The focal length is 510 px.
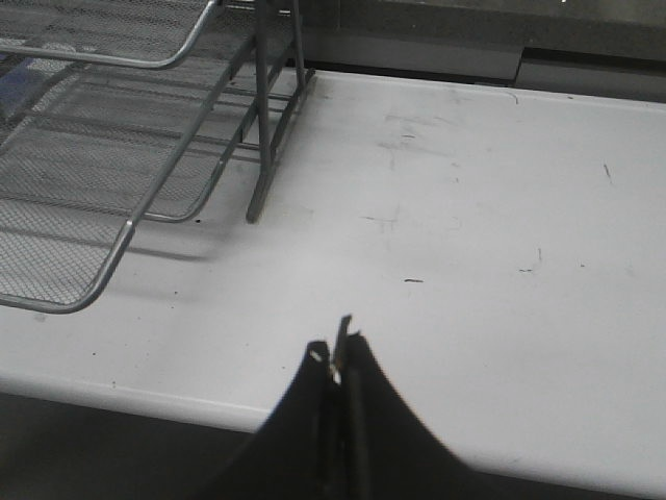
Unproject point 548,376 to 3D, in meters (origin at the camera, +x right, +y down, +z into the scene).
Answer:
(0.154, 0.098, 0.364)

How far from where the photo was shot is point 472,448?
12.85 inches

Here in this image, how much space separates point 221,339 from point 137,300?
7.7 centimetres

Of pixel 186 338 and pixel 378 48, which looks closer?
pixel 186 338

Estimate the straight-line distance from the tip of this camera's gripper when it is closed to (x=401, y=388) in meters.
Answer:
0.253

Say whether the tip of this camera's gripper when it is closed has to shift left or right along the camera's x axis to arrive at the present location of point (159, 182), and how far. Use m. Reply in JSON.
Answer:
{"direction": "left", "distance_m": 0.108}

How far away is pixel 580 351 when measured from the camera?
1.247ft

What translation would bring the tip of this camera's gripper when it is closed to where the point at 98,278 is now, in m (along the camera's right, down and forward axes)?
(-0.131, -0.010, 0.169)

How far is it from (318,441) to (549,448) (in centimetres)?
30.6

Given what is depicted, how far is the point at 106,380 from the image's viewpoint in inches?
13.83

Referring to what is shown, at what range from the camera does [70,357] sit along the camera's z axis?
363mm

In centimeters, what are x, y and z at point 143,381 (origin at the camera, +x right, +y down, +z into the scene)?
(-12.7, 9.8, 35.2)

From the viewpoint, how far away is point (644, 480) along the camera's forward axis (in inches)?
12.45

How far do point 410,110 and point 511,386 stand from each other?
1.184ft

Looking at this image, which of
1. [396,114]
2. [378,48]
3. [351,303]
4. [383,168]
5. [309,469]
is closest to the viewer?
[309,469]

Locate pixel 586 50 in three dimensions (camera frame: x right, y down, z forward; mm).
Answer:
(297, -217, 599)

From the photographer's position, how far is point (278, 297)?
0.408m

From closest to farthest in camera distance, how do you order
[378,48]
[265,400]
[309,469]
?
[309,469]
[265,400]
[378,48]

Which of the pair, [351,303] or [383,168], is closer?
[351,303]

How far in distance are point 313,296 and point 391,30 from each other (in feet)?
1.223

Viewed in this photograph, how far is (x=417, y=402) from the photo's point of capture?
0.347m

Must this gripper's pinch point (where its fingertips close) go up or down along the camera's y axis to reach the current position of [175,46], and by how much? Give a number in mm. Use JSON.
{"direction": "up", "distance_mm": 163}

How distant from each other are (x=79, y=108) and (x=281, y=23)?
0.238 m

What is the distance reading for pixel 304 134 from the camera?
0.571 m

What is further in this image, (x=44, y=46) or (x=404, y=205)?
(x=404, y=205)

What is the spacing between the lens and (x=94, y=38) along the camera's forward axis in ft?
1.218

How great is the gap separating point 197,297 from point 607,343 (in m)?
0.314
